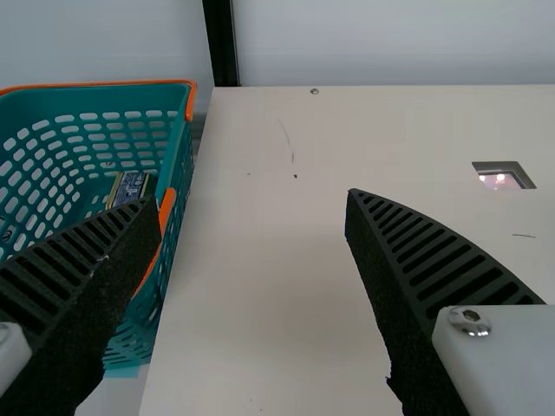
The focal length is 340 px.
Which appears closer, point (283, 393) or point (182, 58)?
point (283, 393)

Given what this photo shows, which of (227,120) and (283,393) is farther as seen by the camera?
(227,120)

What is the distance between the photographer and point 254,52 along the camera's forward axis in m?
0.581

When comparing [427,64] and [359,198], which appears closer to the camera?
[359,198]

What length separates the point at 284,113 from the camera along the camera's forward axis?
0.516 meters

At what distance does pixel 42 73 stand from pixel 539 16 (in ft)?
2.813

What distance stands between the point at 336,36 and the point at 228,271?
442 mm

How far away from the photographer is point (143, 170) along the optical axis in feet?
1.976

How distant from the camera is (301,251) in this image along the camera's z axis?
34.7cm

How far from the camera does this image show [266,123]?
499 millimetres

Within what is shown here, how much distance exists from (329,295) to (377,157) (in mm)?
213

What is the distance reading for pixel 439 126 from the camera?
1.606ft

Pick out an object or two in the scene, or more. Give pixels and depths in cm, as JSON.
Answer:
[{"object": "teal basket", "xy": [103, 84], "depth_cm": 50.6}, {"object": "cream tabletop", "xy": [269, 302], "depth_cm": 31.0}]

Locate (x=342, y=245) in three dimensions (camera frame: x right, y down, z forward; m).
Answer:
(0.067, 0.045, 0.351)

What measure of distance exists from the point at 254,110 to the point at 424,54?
319mm

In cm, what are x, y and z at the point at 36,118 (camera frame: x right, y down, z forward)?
(-35.6, -12.5, 49.5)

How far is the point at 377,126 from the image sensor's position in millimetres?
492

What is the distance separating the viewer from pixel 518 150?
0.451 metres
